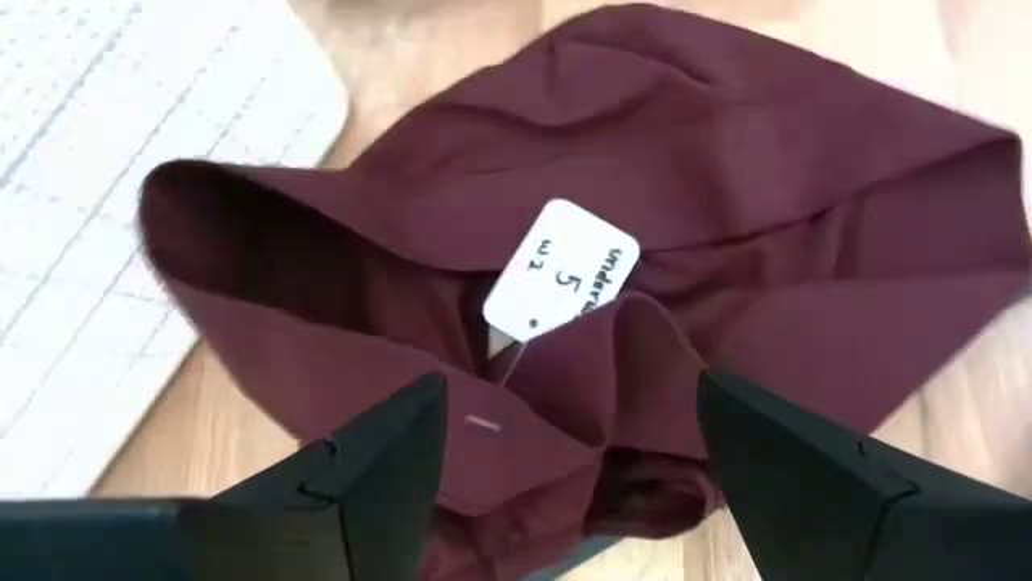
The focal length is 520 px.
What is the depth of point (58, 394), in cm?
17.0
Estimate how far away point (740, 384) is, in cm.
9.6
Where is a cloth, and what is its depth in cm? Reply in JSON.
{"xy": [811, 194], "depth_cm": 16.5}
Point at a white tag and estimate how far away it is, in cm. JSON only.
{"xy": [568, 268], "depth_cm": 17.1}
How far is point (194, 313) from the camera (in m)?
0.13
